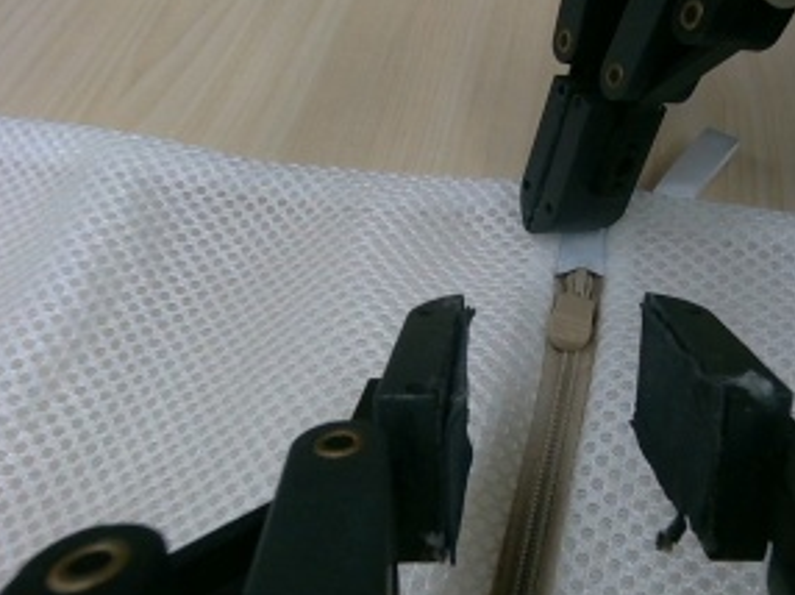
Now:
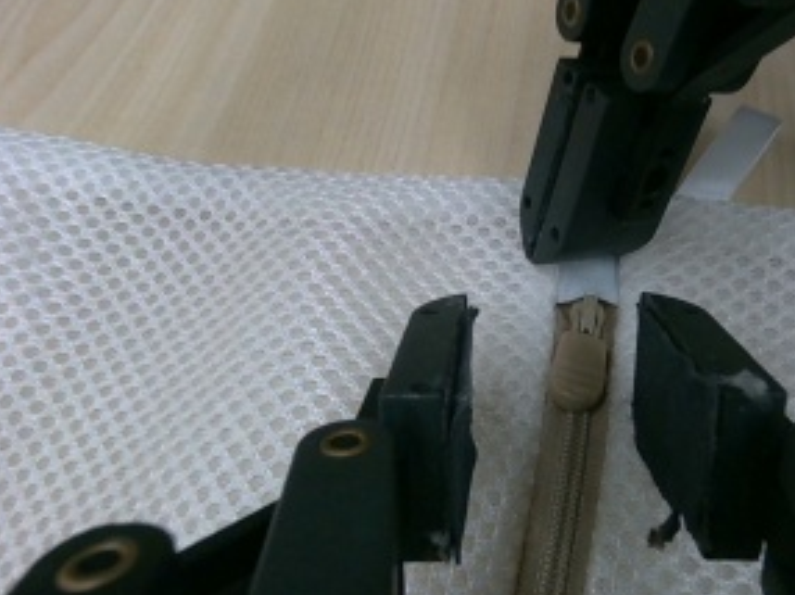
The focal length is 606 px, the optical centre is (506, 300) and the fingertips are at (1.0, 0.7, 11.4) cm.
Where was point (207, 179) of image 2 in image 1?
[284, 174]
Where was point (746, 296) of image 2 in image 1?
[703, 267]
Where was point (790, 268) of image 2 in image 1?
[737, 248]
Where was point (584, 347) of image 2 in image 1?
[576, 304]
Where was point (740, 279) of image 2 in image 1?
[699, 255]
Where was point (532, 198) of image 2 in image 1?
[531, 181]
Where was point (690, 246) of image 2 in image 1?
[661, 230]
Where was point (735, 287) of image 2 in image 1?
[694, 261]
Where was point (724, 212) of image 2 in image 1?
[689, 206]
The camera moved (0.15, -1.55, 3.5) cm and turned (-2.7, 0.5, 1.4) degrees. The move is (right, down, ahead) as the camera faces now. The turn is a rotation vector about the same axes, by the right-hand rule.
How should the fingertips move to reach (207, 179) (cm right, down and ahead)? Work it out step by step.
Match in image 1: (284, 174)
Lens distortion: small
Without the rotation = (284, 174) rotated by (2.7, -0.5, -1.4) degrees = (272, 149)
Parallax in x = 272 - 207 = 65 px
Pixels from centre = 272 - 506 = -234 px
Depth = (focal length * move right - pixels from centre * move ahead) / parallax = (606 * 0.15 - (-234) * 3.5) / 65 = (90.9 - (-819)) / 65 = 909.9 / 65 = 14.0 cm
Right of the camera = (x - centre x) * depth / focal length = (207 - 506) * 14.0 / 606 = -6.9 cm
Down from the camera = (y - centre y) * depth / focal length = (179 - 300) * 14.0 / 606 = -2.8 cm
Offset = (right, down, depth) - fingertips = (-6.9, -2.8, 14.0) - (1.0, 0.7, 11.4) = (-7.9, -3.5, 2.6) cm
Between the fingers? no
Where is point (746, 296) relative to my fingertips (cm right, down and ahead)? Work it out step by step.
Match in image 1: (703, 267)
Lens distortion: small
Without the rotation = (703, 267) rotated by (2.7, -0.5, -1.4) degrees = (697, 234)
Parallax in y = 234 - 296 = -62 px
Pixels from centre = 234 - 300 = -66 px
Depth = (focal length * move down - pixels from centre * move ahead) / parallax = (606 * (-1.55) - (-66) * 3.5) / (-62) = (-939.3 - (-231)) / (-62) = -708.3 / (-62) = 11.4 cm
Right of the camera = (x - centre x) * depth / focal length = (746 - 506) * 11.4 / 606 = 4.5 cm
Down from the camera = (y - centre y) * depth / focal length = (296 - 300) * 11.4 / 606 = -0.1 cm
Offset = (right, down, depth) - fingertips = (4.5, -0.1, 11.4) - (1.0, 0.7, 11.4) = (3.5, -0.8, 0.0) cm
Between the fingers? maybe
